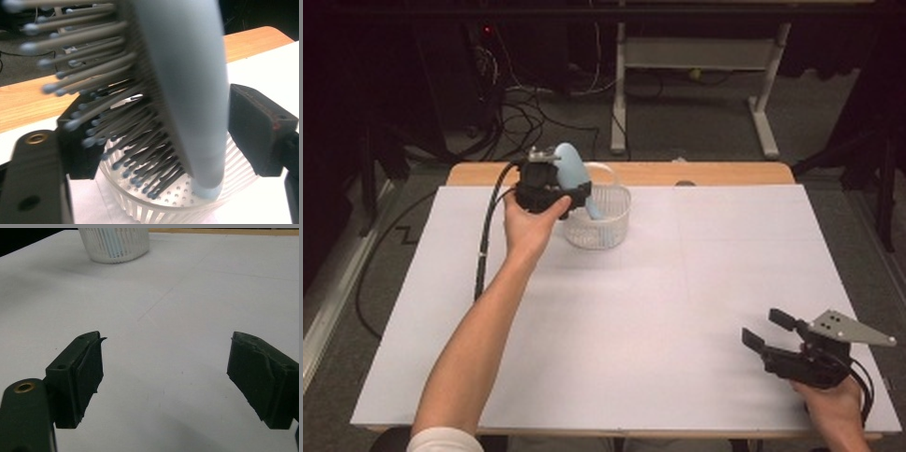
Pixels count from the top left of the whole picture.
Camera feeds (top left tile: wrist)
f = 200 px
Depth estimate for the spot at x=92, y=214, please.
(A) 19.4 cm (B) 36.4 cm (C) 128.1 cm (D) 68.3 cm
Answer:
(A)
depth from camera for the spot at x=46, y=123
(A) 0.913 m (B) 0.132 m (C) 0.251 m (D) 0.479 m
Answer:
(C)
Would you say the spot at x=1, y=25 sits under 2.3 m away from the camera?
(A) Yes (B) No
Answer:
(A)
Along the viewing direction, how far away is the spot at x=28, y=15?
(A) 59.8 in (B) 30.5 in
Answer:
(A)
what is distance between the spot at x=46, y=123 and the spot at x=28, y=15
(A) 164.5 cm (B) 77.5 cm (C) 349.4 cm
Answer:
(A)
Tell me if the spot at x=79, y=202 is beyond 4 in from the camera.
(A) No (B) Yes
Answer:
(B)
